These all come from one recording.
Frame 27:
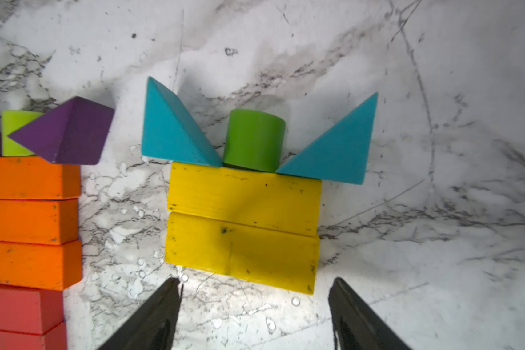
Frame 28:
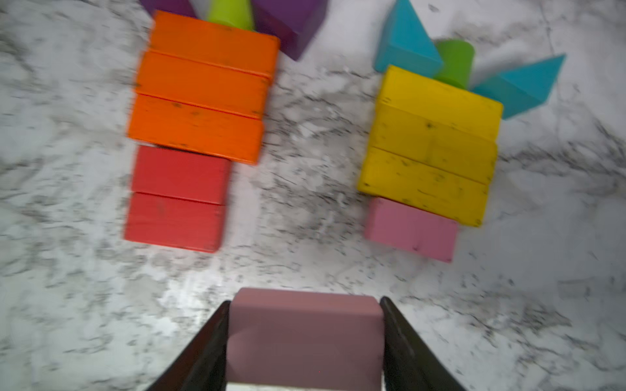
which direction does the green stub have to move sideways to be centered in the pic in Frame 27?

Right.

